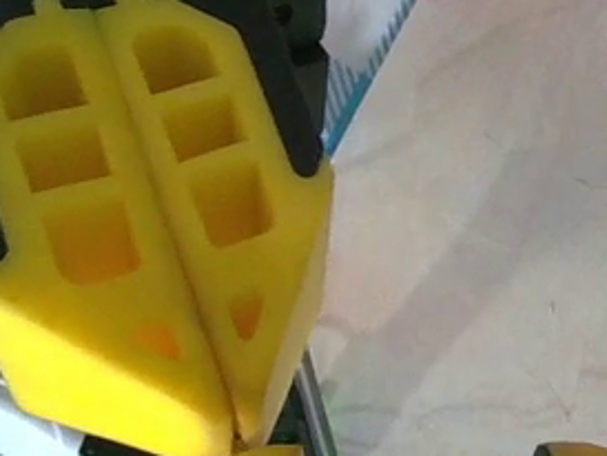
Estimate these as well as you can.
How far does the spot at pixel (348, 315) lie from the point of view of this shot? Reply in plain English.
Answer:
The spot at pixel (348, 315) sits 0.605 m from the camera.
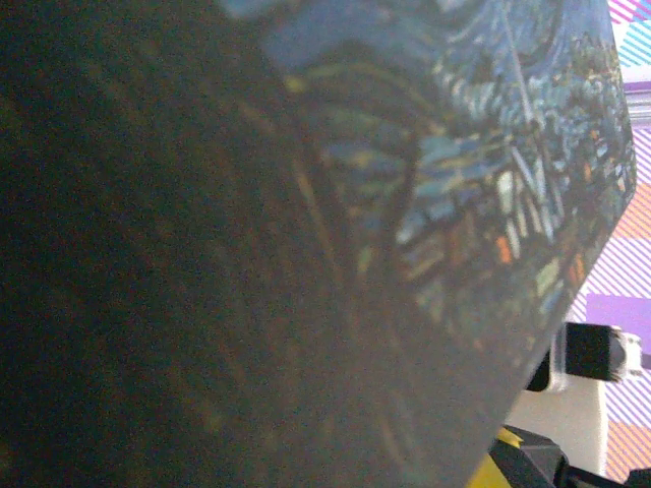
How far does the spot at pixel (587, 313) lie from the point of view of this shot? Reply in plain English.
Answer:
The spot at pixel (587, 313) sits 0.593 m from the camera.
